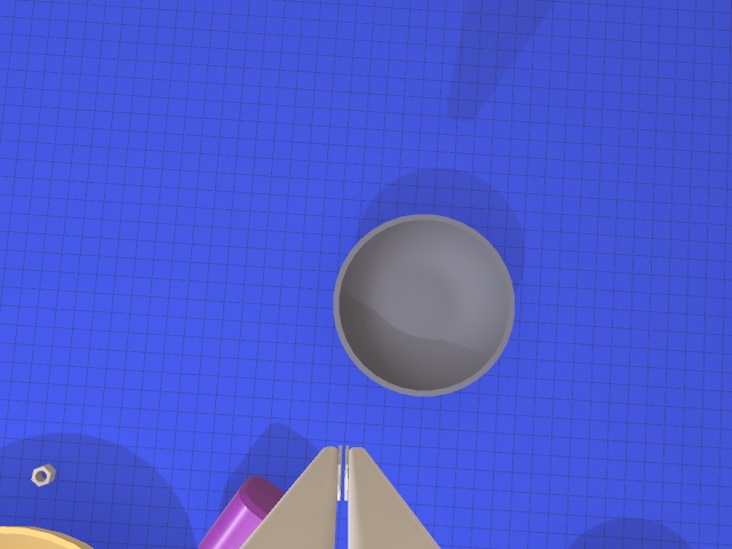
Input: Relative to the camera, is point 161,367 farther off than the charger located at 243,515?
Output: yes
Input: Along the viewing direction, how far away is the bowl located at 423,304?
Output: Roughly 10.8 inches.
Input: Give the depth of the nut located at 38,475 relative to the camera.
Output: The nut located at 38,475 sits about 10.6 inches away.
